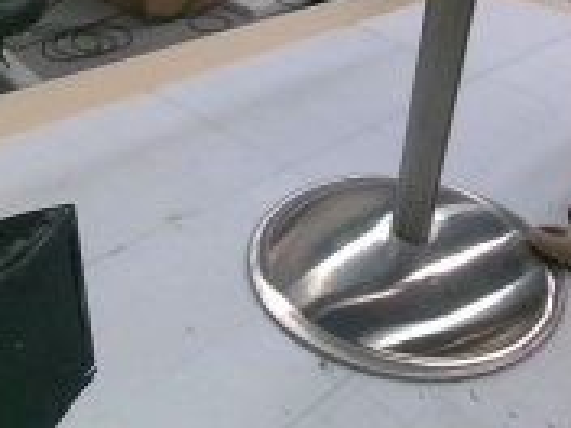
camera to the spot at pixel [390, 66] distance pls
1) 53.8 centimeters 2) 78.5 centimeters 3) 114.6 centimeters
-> 1
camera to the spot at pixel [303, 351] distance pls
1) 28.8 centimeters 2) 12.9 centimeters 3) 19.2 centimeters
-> 1
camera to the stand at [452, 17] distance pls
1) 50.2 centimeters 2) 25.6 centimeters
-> 2
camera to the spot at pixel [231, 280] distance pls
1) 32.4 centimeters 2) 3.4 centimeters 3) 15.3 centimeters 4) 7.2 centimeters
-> 1
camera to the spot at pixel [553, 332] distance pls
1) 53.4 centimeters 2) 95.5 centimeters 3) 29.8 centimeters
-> 3
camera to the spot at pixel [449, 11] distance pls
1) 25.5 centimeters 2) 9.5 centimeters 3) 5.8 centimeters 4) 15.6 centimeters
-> 1
